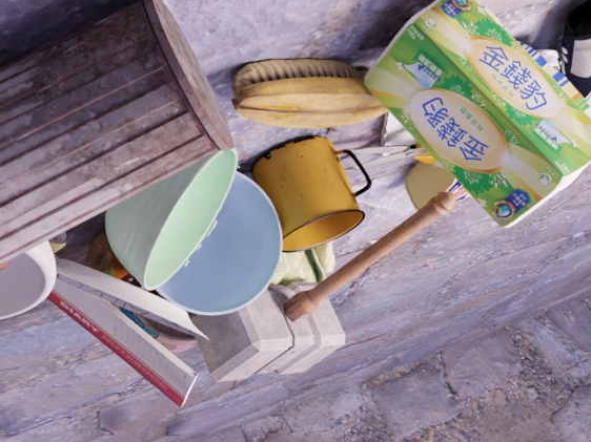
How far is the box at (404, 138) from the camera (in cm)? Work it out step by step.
Opposite edges: (381, 137), (559, 55)
True size ≈ 21.8 cm
Apparent size = √((559 - 381)² + (137 - 55)²) = 196 px
Focal length ≈ 960 px
Distance = focal length · true size / apparent size = 960 · 21.8 / 196 = 106.8 cm
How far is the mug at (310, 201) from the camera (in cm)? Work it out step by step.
Opposite edges: (294, 139), (337, 238)
True size ≈ 11.6 cm
Apparent size = √((337 - 294)² + (238 - 139)²) = 108 px
Distance = focal length · true size / apparent size = 960 · 11.6 / 108 = 103.1 cm
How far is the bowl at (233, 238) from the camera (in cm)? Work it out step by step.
Opposite edges: (266, 194), (187, 311)
True size ≈ 14.5 cm
Apparent size = √((266 - 187)² + (311 - 194)²) = 141 px
Distance = focal length · true size / apparent size = 960 · 14.5 / 141 = 98.7 cm
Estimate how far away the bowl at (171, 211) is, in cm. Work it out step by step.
Opposite edges: (106, 238), (238, 163)
True size ≈ 13.9 cm
Apparent size = √((238 - 106)² + (238 - 163)²) = 152 px
Distance = focal length · true size / apparent size = 960 · 13.9 / 152 = 87.8 cm
